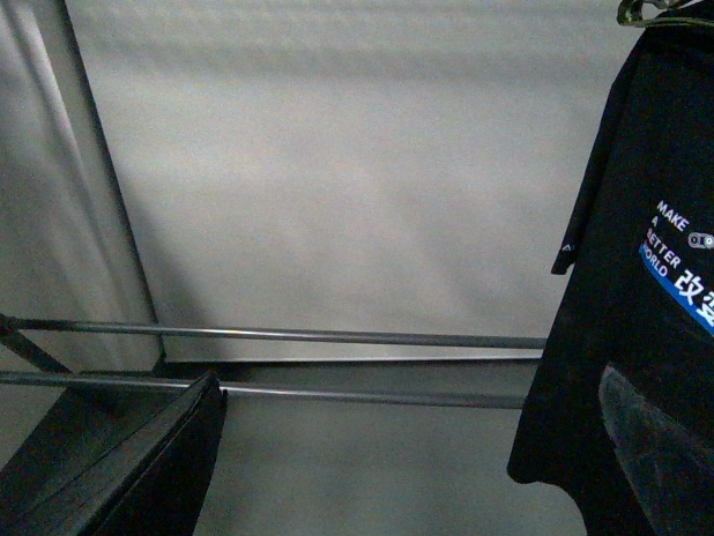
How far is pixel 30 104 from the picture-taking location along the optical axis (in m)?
1.224

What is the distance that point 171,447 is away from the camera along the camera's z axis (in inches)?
3.07

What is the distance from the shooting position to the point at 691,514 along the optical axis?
75 millimetres

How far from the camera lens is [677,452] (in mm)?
77

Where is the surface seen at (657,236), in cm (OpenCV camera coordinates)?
(36.2, -3.8, 54.6)

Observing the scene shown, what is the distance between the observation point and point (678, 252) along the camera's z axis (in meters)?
0.521

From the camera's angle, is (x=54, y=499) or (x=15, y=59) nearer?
(x=54, y=499)

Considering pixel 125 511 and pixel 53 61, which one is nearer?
pixel 125 511

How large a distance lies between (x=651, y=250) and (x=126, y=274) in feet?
4.889

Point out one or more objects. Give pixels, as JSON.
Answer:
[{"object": "hook", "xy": [660, 4]}]

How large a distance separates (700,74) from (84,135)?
55.37 inches

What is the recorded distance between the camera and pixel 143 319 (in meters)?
1.643

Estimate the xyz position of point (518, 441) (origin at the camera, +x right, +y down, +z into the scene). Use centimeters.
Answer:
(27.1, 29.2, 76.1)

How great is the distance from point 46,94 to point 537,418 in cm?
138.7

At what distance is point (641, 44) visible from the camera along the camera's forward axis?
1.701 ft

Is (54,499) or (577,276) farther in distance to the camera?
(577,276)

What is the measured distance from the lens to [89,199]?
53.26 inches

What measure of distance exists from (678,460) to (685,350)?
53.3 centimetres
